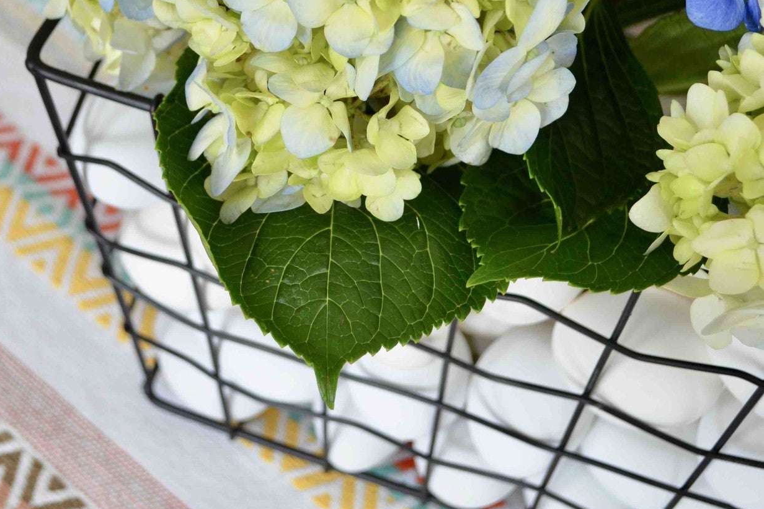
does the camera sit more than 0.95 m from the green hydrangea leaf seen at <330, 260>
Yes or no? no
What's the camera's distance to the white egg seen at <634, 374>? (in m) about 0.499 m
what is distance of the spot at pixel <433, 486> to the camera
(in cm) about 58.9 cm
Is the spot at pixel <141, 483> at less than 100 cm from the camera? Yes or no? yes
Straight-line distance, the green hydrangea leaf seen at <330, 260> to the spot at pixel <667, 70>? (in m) about 0.136 m
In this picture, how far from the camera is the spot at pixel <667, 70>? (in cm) about 50.9 cm
